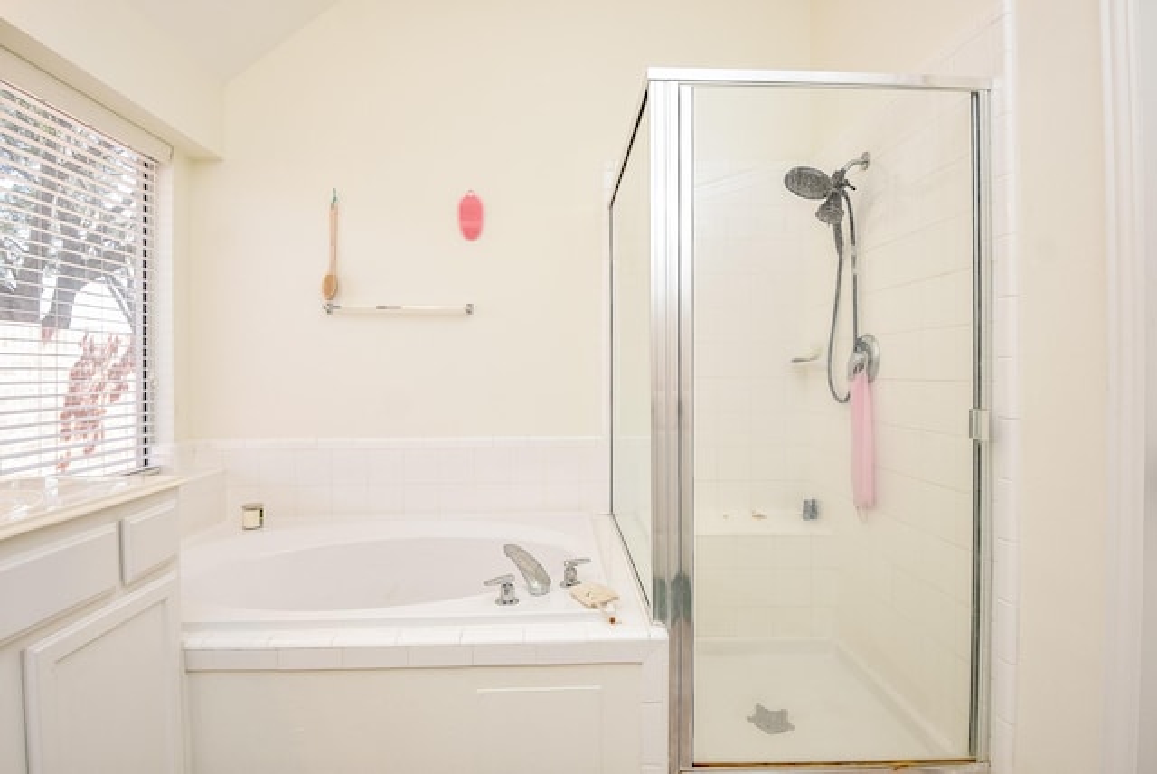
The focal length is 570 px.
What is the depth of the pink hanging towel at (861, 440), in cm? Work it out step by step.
Edge pixels: (861, 371), (864, 510)
True size ≈ 34.4 cm
Size in the image = √((864 − 861)² + (510 − 371)²) = 139 px
Distance from the camera = focal length × true size ÷ size in the image = 570 × 34.4 ÷ 139 = 141.1 cm
